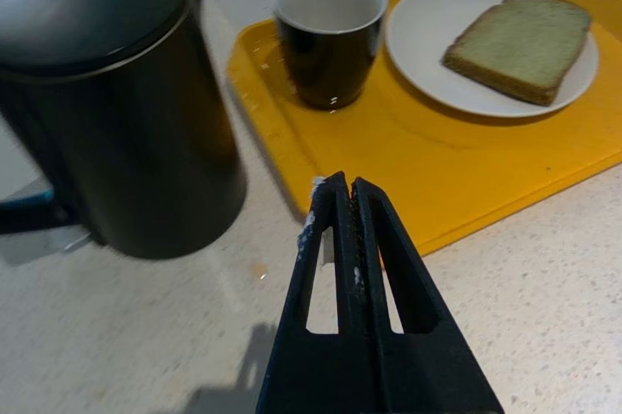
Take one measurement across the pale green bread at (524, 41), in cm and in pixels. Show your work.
Real span ≈ 9.4 cm
Endpoints: (476, 20), (572, 63)
Span in pixels = sqrt((572 - 476)^2 + (63 - 20)^2) = 105 px
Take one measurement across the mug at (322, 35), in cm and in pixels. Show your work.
Real span ≈ 7.8 cm
Endpoints: (277, 27), (378, 46)
Span in pixels = sqrt((378 - 277)^2 + (46 - 27)^2) = 103 px
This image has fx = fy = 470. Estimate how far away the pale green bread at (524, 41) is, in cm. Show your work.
Distance from the camera = focal length * real span / span in pixels = 470 * 9.4 / 105 = 42.1 cm
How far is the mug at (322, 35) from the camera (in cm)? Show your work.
Distance from the camera = focal length * real span / span in pixels = 470 * 7.8 / 103 = 35.6 cm
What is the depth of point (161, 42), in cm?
19.1
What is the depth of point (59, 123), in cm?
19.6
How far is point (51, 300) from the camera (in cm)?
26.4
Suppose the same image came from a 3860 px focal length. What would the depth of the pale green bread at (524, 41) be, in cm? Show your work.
Distance from the camera = focal length * real span / span in pixels = 3860 * 9.4 / 105 = 345.6 cm
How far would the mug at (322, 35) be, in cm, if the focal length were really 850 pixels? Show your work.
Distance from the camera = focal length * real span / span in pixels = 850 * 7.8 / 103 = 64.4 cm
